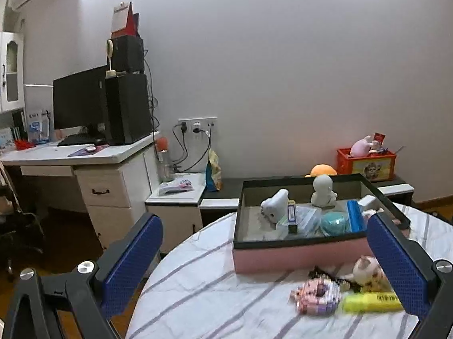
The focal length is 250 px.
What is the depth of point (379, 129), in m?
1.50
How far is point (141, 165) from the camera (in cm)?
116.7
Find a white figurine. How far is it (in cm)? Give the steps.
Location: (322, 198)
Edges: (323, 174), (323, 207)
Span in the image = 207 - 174 = 33 px
True span ≈ 7.1 cm
Depth = focal length × true span / span in the image = 250 × 7.1 / 33 = 53.8 cm
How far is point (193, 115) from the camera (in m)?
1.46
